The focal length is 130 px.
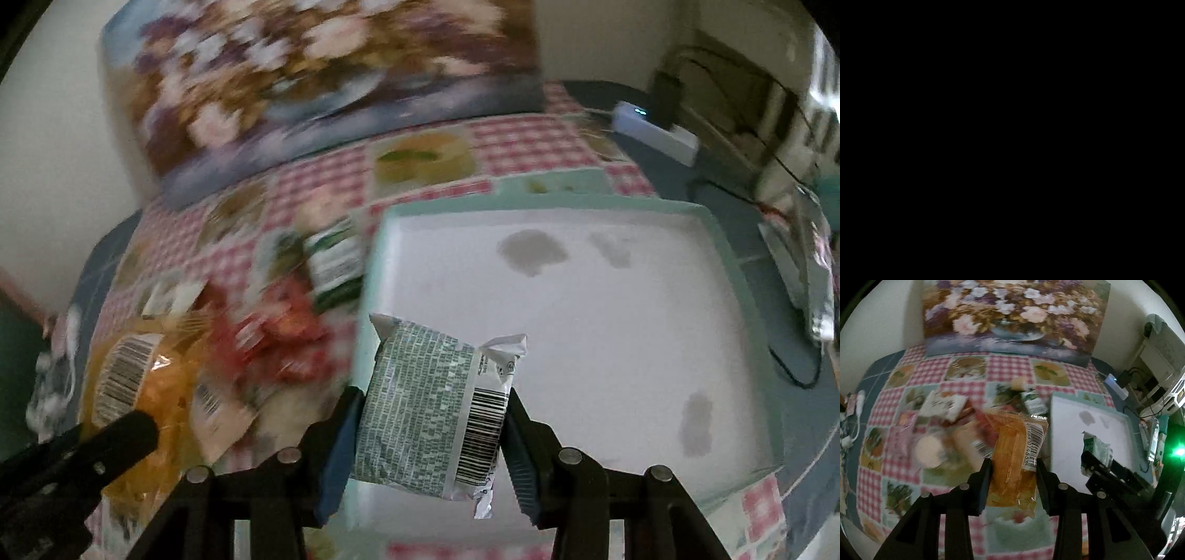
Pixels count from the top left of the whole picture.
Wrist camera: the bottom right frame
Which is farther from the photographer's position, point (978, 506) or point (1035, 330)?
point (1035, 330)

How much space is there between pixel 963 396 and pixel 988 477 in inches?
7.64

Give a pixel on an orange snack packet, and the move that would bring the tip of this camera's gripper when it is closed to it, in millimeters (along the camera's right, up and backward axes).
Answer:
(1014, 452), offset (3, 15, 27)

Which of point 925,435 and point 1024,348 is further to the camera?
point 1024,348

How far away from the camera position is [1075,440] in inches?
10.57

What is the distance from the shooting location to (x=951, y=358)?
343 mm

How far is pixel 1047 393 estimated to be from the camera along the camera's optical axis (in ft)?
1.052

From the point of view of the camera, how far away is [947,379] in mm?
302

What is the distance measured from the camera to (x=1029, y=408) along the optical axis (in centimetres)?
26.1

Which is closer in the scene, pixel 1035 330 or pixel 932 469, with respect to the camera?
pixel 932 469

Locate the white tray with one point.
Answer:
(1095,418)

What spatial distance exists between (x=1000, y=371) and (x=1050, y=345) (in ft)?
0.639

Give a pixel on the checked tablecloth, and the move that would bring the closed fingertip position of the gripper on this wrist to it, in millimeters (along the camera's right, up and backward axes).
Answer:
(1008, 371), offset (-9, 191, -208)

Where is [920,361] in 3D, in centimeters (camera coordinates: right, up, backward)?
(-31.5, 22.8, -33.1)

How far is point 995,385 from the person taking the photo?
0.309 m

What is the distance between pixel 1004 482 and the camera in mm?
97

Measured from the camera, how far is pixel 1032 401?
0.271 metres

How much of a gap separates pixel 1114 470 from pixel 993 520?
21.5cm

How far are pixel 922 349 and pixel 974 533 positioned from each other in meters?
0.598

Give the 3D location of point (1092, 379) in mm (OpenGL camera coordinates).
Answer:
(288, 172, -386)
